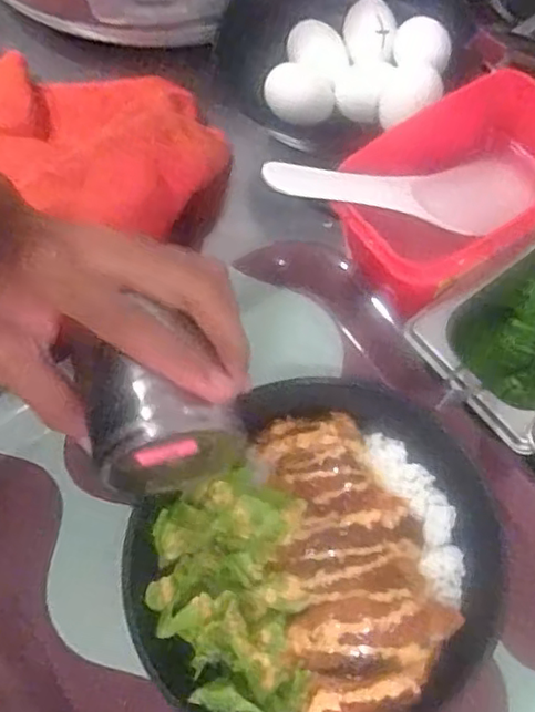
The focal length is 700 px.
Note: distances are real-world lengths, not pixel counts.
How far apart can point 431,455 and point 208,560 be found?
125 mm

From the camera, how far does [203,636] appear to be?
327mm

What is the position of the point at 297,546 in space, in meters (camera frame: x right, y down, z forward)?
(0.016, 0.098, 0.351)

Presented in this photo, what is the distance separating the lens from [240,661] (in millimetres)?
320

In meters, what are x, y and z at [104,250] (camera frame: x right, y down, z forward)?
(-0.066, -0.042, 0.309)

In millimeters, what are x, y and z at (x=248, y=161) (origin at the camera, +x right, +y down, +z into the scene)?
(-13, -161, 613)

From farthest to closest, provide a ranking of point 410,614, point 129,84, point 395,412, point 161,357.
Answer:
point 129,84, point 395,412, point 410,614, point 161,357

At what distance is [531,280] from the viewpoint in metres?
0.435

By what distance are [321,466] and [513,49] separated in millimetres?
353

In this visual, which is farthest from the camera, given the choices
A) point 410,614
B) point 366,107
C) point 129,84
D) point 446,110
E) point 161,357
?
point 129,84

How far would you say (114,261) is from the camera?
12.09 inches

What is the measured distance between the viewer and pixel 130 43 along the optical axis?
1.959 feet

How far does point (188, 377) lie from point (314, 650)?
143mm

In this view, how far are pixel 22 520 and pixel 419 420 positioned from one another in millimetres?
248

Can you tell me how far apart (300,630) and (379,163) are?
0.288m

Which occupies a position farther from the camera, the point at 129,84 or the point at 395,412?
the point at 129,84

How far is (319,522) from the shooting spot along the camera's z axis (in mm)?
353

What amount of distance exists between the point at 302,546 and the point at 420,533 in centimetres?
6.2

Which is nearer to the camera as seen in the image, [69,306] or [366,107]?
[69,306]

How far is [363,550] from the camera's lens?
34.0 centimetres

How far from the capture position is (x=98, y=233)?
31.3 centimetres

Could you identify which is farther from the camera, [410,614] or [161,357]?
[410,614]

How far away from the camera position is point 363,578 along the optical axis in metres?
0.335
